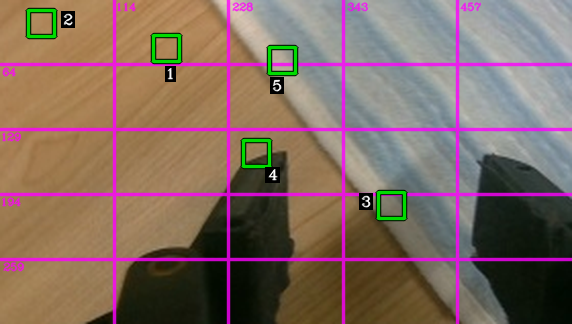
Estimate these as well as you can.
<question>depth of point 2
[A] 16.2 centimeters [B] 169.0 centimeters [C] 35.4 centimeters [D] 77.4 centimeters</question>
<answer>[A]</answer>
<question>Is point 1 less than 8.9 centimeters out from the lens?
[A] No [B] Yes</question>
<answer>[A]</answer>
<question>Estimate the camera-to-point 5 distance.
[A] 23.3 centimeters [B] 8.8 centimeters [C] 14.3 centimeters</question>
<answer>[C]</answer>
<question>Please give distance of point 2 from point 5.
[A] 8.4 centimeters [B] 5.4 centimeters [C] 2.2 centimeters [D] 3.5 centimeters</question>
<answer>[A]</answer>
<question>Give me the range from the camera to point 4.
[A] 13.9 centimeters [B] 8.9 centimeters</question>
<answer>[A]</answer>
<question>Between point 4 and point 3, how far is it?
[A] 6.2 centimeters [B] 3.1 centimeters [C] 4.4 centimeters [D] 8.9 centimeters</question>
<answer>[C]</answer>
